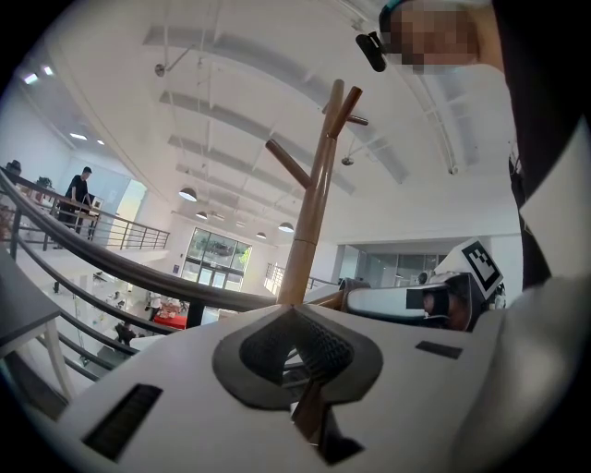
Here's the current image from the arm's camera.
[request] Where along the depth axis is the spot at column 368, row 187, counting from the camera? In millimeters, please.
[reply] 3381 mm
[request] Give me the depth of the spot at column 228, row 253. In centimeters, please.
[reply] 614.4 cm
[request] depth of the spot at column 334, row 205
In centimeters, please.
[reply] 456.0 cm
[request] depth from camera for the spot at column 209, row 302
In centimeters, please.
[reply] 46.7 cm
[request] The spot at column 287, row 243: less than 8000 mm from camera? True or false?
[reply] True
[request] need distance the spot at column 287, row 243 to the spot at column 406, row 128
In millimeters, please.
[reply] 5547 mm
